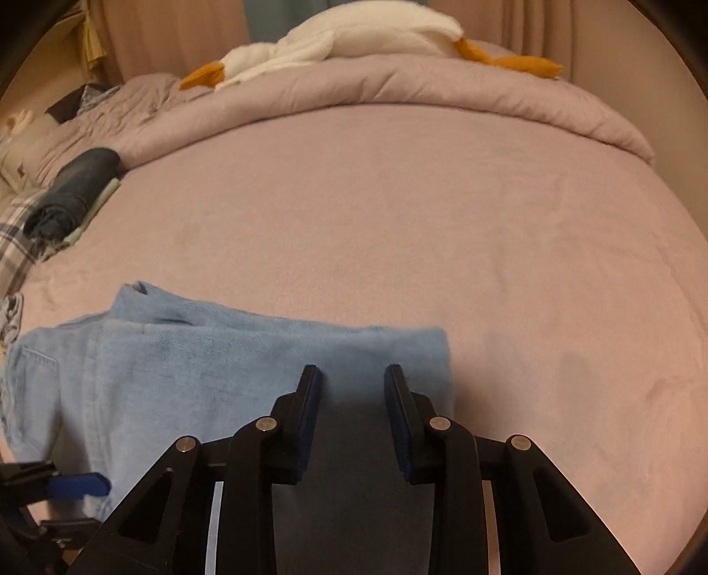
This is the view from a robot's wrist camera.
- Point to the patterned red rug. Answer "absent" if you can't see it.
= absent
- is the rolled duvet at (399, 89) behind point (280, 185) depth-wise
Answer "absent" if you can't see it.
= Yes.
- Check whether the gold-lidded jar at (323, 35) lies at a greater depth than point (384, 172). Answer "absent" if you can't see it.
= absent
